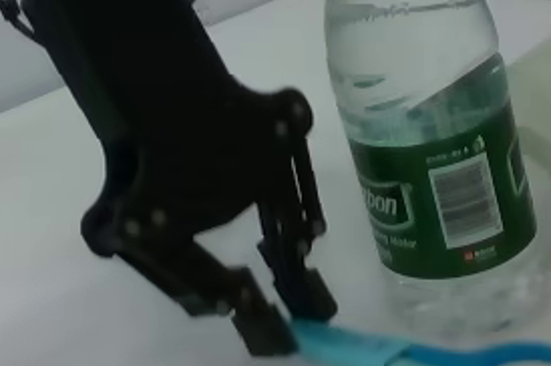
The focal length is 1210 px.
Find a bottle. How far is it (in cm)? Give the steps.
Location: (413, 47)
Edge pixels: (338, 109), (504, 67)
Span in pixels = sqrt((504 - 338)^2 + (109 - 67)^2) = 171 px
True span: about 5.8 cm
Distance from the camera = focal length * true span / span in pixels = 1210 * 5.8 / 171 = 41.0 cm
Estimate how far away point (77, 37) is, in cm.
35.3
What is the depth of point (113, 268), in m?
0.582
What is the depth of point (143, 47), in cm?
36.1
